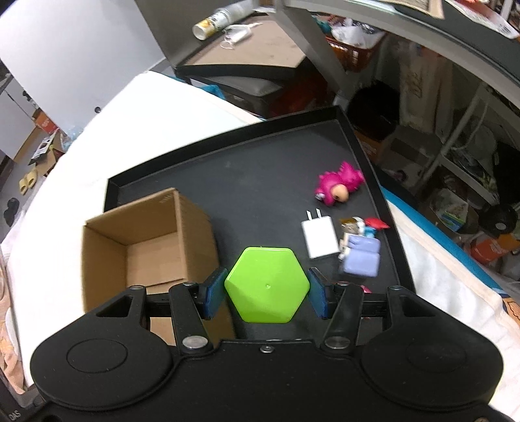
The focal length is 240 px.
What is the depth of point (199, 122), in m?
0.397
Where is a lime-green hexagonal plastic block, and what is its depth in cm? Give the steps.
Position in the image: (266, 284)
Endpoints: (224, 283), (309, 286)
Size in the image = sqrt((309 - 224)^2 + (286 - 283)^2) = 85 px
True size: about 4.3 cm
Distance = focal length * true size / size in the image = 240 * 4.3 / 85 = 12.1 cm
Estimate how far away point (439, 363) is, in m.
0.040
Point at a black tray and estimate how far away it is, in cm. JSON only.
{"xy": [253, 176], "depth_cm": 32.9}
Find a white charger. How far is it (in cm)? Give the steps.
Position in the image: (318, 230)
Endpoints: (315, 218), (325, 255)
Size in the image = sqrt((325 - 315)^2 + (255 - 218)^2) = 38 px
True size: about 4.5 cm
Distance = focal length * true size / size in the image = 240 * 4.5 / 38 = 28.4 cm
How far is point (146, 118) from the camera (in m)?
0.439
